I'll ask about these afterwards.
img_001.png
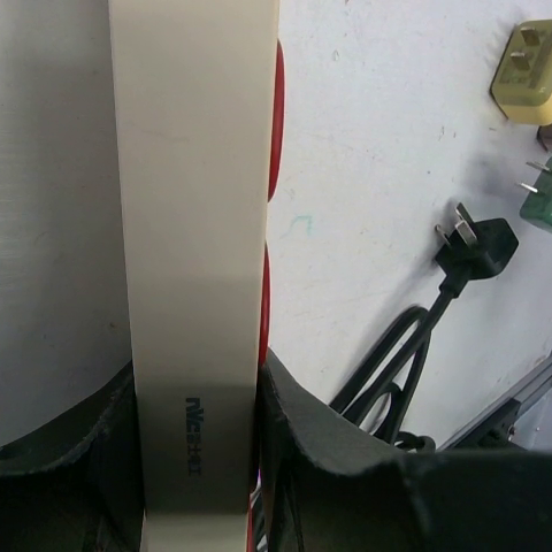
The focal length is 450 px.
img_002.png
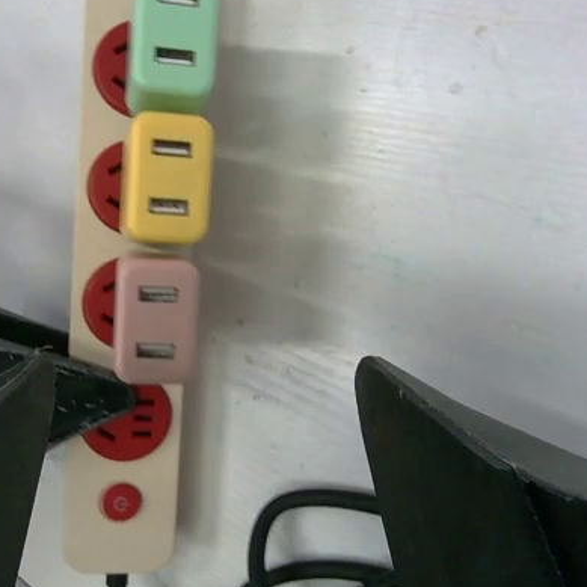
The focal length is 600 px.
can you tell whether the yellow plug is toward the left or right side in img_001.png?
right
